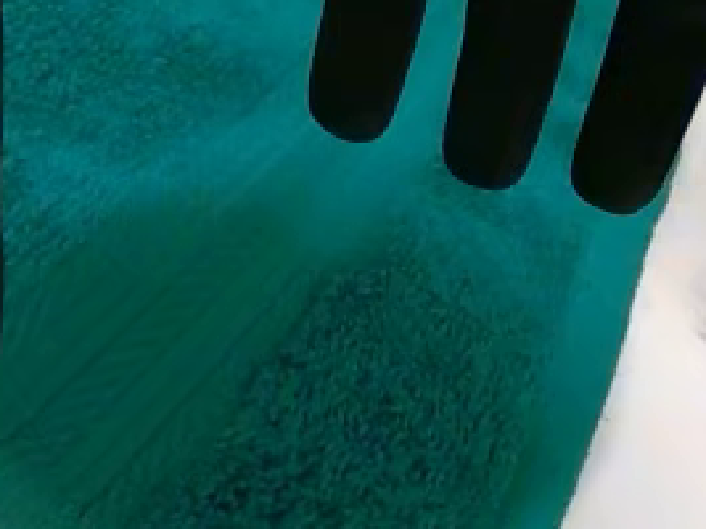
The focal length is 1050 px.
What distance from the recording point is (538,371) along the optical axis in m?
0.227

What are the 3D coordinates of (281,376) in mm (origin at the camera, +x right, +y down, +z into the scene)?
(-13, 21, 190)

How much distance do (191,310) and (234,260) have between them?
0.051ft

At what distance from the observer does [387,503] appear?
0.185 m

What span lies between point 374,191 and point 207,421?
7.5cm

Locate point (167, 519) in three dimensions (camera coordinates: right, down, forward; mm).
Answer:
(-29, 40, 162)

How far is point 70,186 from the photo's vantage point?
19.3 centimetres

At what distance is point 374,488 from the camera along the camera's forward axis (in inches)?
7.31

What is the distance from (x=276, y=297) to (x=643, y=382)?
0.327 ft

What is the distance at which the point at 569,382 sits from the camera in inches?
9.08

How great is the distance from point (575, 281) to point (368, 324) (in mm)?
70

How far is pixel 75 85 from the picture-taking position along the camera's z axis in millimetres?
208

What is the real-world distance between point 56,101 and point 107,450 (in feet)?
0.243

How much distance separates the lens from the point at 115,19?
22.6 cm

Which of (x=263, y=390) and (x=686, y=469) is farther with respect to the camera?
(x=686, y=469)

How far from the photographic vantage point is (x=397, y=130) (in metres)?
0.250

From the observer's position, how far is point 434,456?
0.196 m

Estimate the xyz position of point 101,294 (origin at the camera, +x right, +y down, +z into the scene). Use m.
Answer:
(-0.043, 0.006, 0.182)

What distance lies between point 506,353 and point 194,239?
7.1 centimetres
